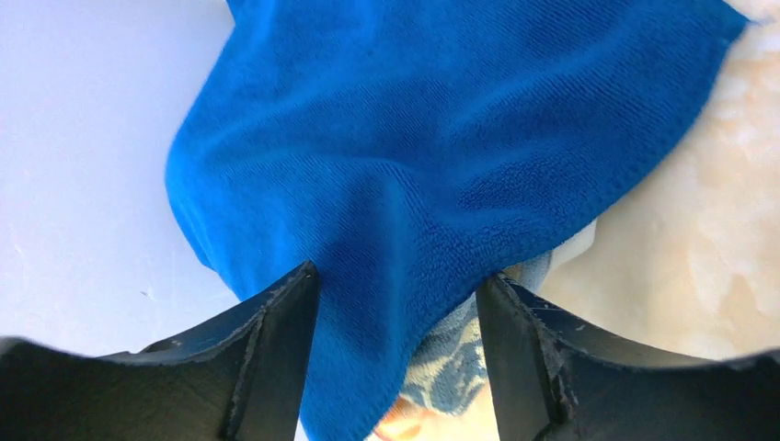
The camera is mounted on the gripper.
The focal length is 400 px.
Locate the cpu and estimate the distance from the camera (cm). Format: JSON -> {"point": null, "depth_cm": null}
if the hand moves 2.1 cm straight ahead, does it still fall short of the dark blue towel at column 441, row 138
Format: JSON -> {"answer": true}
